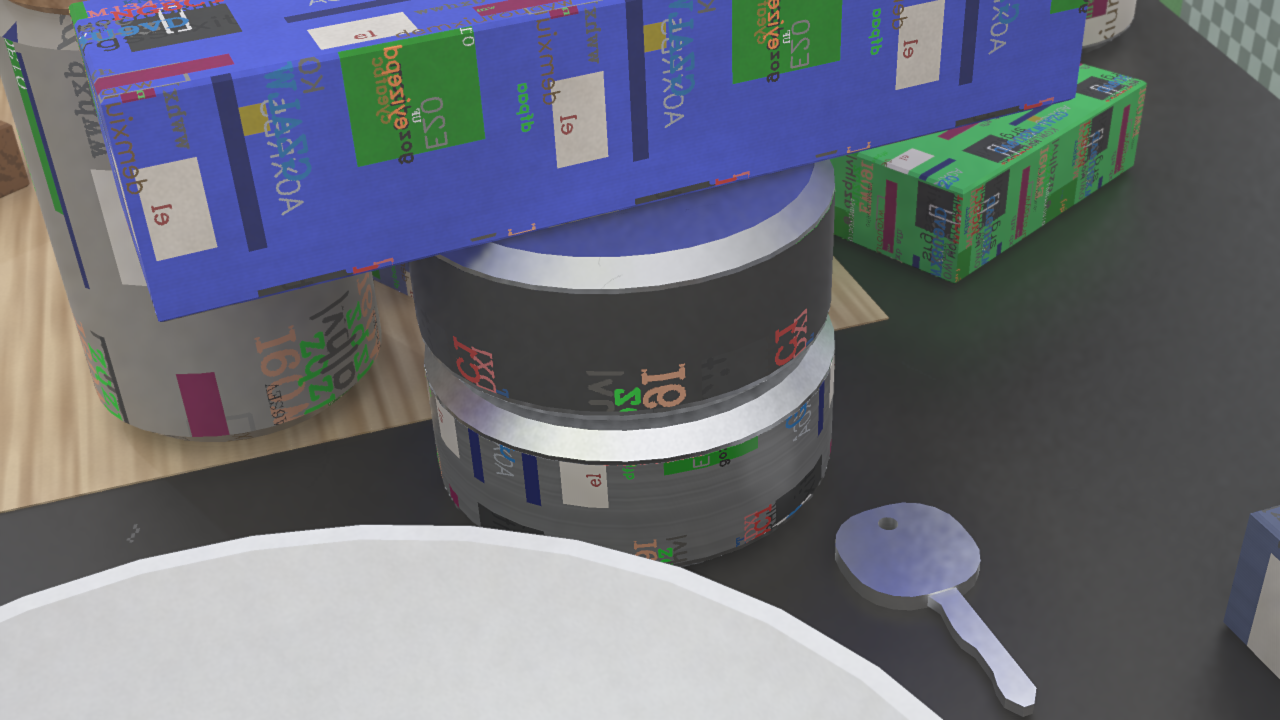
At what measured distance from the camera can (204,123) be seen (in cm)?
22.7

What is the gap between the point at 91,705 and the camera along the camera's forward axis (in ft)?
0.641

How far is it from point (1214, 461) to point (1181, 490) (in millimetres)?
14

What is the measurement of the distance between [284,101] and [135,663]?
0.292ft

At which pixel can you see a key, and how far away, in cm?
(927, 575), 28.1 cm

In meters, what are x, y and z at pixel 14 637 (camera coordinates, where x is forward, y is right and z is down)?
(0.187, -0.080, 0.035)

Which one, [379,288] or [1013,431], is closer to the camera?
[1013,431]

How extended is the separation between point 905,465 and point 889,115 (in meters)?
0.078

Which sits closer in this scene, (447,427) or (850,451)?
(447,427)

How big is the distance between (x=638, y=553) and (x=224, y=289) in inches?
3.65

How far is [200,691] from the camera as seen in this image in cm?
20.0

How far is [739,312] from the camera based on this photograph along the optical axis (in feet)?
0.859

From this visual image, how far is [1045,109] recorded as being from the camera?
39.7 cm

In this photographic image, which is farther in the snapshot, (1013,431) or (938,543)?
(1013,431)

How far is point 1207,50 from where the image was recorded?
49.5 centimetres

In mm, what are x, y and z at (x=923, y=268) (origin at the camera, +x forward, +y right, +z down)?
(380, 74, -24)

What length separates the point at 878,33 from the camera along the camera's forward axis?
0.886 ft

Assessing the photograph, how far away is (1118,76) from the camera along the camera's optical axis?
16.26 inches
